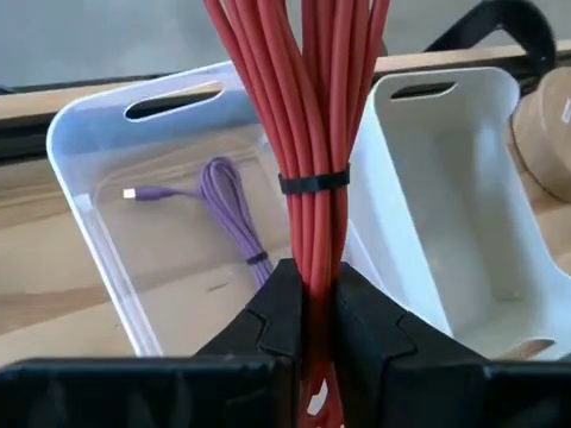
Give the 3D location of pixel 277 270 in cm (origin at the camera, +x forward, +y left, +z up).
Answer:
(9.7, 0.2, -1.4)

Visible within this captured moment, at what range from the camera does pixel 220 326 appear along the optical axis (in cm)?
24.6

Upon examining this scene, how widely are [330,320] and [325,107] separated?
0.153 ft

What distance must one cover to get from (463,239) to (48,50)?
1247mm

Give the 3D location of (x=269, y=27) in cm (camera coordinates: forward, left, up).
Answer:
(7.5, 0.3, 3.6)

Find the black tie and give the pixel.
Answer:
(312, 182)

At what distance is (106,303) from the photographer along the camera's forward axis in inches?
8.90

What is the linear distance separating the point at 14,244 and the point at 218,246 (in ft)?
0.390

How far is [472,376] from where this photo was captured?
1.44 inches

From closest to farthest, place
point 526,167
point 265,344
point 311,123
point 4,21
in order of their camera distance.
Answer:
point 265,344, point 311,123, point 526,167, point 4,21

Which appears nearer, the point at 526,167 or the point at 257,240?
the point at 257,240

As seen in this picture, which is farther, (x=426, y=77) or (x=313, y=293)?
(x=426, y=77)

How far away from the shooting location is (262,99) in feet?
0.269

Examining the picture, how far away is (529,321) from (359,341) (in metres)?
0.290

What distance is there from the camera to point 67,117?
0.170 m

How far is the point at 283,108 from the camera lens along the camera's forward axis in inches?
3.21

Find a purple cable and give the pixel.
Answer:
[232,208]

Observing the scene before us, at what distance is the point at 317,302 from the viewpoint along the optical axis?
91 mm

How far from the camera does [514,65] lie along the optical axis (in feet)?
1.354
